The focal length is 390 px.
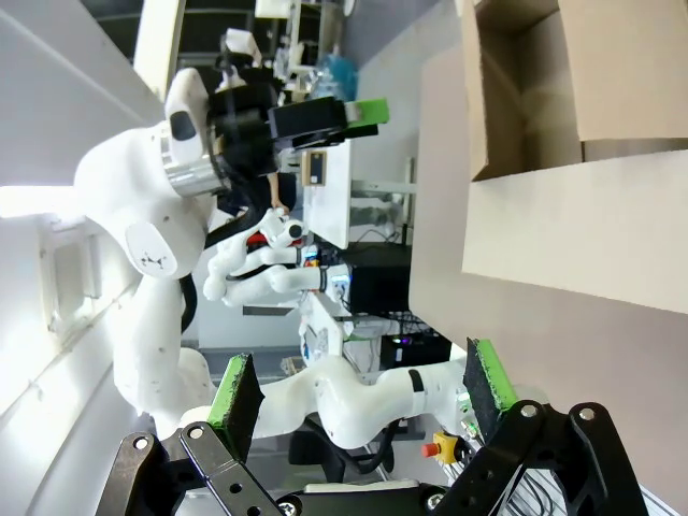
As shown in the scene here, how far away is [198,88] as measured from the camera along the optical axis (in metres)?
0.341

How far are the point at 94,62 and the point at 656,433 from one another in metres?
3.911

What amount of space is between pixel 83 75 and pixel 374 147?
2.617 metres

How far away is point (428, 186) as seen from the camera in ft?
2.773

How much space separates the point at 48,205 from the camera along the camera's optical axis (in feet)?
6.660

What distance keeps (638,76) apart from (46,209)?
2.818m

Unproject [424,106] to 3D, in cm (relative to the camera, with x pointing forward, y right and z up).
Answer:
(84.4, 18.4, 36.8)

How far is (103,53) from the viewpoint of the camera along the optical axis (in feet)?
8.990

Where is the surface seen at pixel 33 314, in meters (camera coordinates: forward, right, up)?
(1.810, -1.862, -0.289)

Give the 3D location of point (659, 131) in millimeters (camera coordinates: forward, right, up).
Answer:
(218, 242, 103)

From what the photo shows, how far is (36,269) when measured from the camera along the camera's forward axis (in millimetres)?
1866

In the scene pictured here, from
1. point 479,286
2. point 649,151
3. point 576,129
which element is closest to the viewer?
point 649,151

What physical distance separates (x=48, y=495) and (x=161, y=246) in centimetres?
249.2

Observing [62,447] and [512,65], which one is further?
[62,447]

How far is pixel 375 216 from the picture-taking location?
3358mm

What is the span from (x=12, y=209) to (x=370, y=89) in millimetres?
3105

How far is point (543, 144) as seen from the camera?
1.592 feet

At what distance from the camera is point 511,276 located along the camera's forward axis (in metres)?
0.425

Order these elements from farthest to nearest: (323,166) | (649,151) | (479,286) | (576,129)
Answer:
(323,166) > (479,286) > (576,129) > (649,151)

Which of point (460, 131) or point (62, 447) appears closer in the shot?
point (460, 131)

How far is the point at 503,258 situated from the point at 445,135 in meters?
0.414

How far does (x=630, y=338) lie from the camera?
0.349m

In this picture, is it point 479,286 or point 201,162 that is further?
point 479,286
